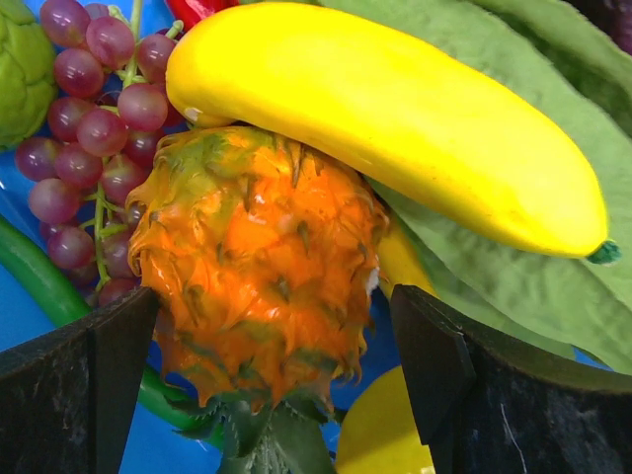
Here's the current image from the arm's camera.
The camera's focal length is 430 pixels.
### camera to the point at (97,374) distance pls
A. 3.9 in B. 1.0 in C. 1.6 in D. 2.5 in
A. 3.9 in

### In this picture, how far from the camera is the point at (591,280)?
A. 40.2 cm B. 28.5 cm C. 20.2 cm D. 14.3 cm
D. 14.3 cm

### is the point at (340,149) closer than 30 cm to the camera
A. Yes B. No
A. Yes

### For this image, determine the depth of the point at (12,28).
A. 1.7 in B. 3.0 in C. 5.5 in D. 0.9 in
C. 5.5 in

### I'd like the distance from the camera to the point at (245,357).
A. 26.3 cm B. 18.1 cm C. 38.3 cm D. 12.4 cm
D. 12.4 cm

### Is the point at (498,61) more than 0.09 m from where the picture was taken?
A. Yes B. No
A. Yes

